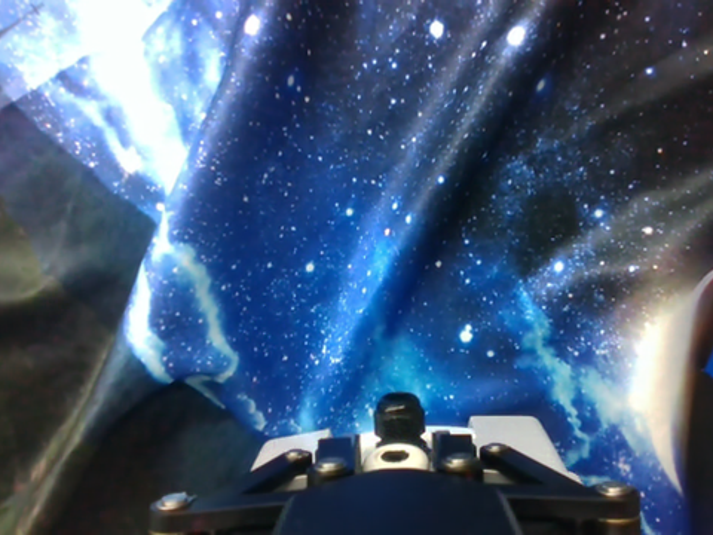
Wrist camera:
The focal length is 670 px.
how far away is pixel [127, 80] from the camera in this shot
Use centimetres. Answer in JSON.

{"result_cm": 37.5}

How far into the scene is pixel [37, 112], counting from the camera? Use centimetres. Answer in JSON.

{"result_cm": 38.0}

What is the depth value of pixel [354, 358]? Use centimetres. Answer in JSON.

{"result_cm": 37.2}

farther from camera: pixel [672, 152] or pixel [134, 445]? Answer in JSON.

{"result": "pixel [134, 445]"}

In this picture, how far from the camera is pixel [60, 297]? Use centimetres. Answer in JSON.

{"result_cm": 38.8}

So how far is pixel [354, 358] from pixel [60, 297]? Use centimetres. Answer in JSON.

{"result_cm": 16.7}

